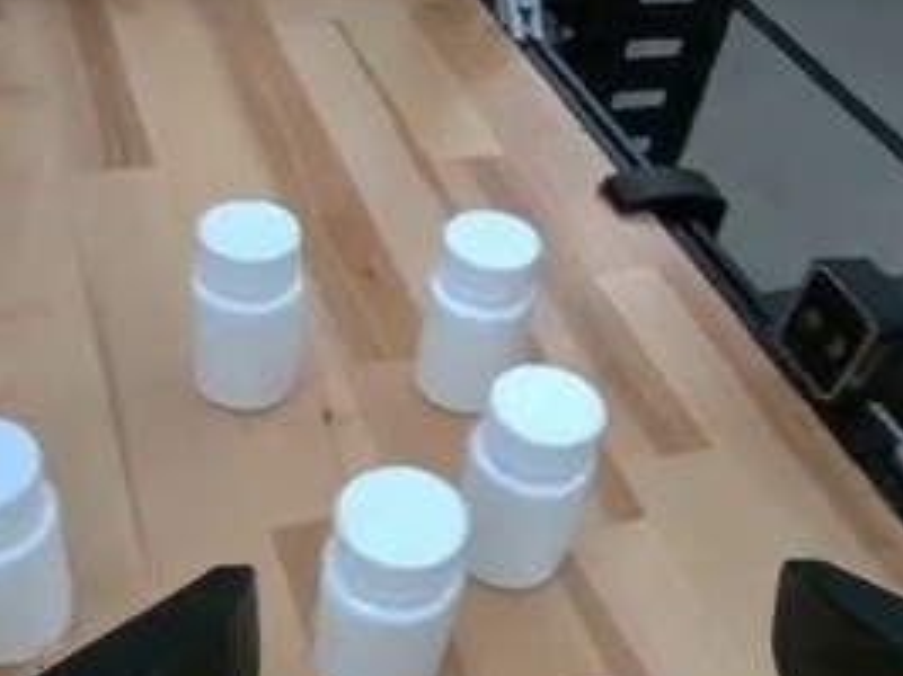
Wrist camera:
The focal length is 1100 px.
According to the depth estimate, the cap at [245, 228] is 37.9 cm from the camera.
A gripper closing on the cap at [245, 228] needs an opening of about 3.4 cm.
